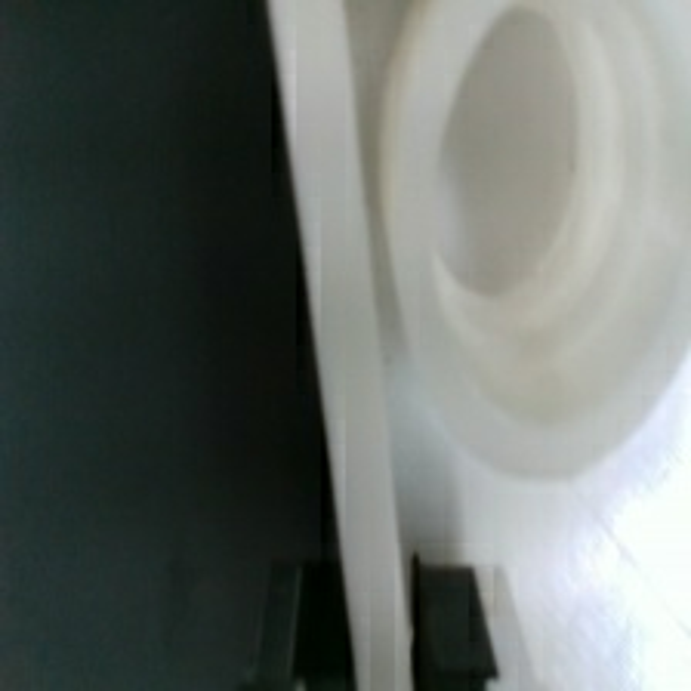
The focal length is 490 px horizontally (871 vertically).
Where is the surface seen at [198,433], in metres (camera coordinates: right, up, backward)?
(-0.030, -0.010, -0.096)

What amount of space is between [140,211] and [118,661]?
0.051 metres

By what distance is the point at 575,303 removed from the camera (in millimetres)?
78

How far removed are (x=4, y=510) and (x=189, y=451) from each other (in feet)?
0.107

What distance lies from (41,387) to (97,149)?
2.6cm

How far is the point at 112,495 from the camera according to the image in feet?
0.308

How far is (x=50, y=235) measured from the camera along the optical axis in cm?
8.0

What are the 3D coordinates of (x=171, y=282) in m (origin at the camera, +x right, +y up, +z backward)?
(-0.033, 0.006, -0.090)

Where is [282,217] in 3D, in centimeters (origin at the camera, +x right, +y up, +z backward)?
(-1.3, 1.3, -9.0)

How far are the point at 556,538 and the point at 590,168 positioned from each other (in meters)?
0.038

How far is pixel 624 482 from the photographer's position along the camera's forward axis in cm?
8.8

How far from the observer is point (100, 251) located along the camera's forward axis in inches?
3.27

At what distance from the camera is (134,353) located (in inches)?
3.56

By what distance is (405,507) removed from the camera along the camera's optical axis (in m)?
0.090

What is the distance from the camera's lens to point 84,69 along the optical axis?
77 mm

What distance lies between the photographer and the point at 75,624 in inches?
3.72

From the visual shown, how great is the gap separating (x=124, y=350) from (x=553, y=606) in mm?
84
